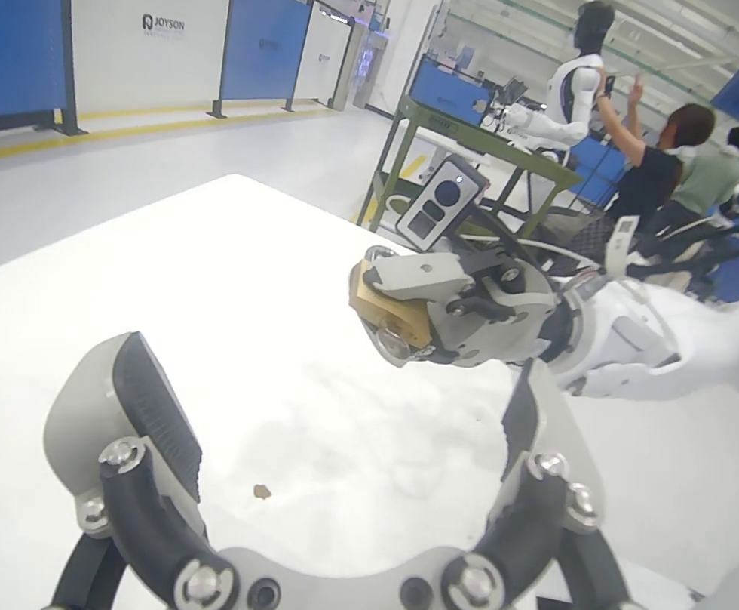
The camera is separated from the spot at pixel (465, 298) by 0.2 m.
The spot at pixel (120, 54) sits 2.1 m from the camera.
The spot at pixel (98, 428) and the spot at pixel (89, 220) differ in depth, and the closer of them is the spot at pixel (98, 428).
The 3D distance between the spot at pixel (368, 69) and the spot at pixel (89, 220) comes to 4.7 m.
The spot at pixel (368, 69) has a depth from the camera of 5.1 m.
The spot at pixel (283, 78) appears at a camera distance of 3.9 m.
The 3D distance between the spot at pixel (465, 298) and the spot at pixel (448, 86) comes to 5.5 m.
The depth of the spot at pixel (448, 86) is 4.8 m.
